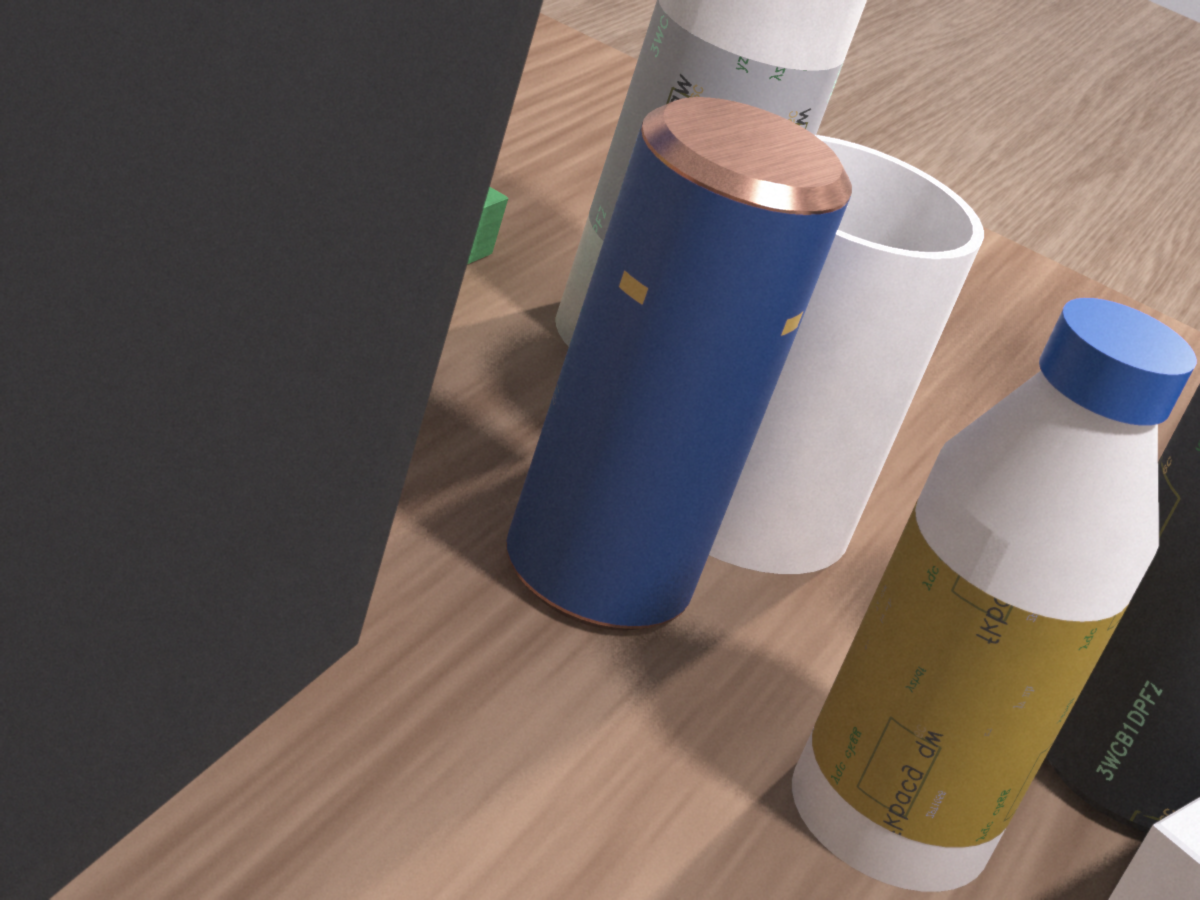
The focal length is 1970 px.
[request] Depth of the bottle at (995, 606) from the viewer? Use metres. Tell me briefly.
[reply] The distance from the camera to the bottle at (995, 606) is 0.428 m.
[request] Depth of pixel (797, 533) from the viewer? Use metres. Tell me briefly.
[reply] The distance from the camera to pixel (797, 533) is 0.560 m.
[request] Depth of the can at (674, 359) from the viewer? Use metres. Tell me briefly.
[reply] The distance from the camera to the can at (674, 359) is 0.473 m.
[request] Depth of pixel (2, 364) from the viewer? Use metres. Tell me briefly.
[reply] The distance from the camera to pixel (2, 364) is 0.204 m.
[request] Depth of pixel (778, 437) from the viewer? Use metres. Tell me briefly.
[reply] The distance from the camera to pixel (778, 437) is 0.542 m.
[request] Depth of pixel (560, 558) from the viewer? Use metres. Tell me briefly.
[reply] The distance from the camera to pixel (560, 558) is 0.509 m.
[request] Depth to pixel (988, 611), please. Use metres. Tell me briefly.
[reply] The z-distance from the camera to pixel (988, 611) is 0.429 m.
